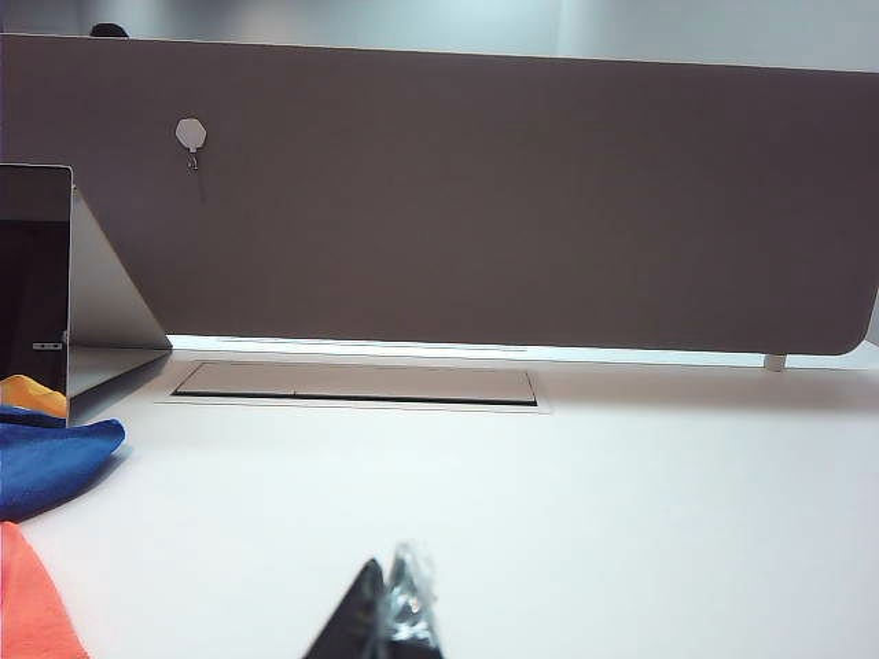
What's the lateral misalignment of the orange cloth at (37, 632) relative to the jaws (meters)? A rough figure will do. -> Left by 0.20 meters
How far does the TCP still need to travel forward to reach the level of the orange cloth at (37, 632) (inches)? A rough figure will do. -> 5 inches
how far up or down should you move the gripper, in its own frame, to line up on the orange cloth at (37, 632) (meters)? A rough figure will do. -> Down by 0.21 meters
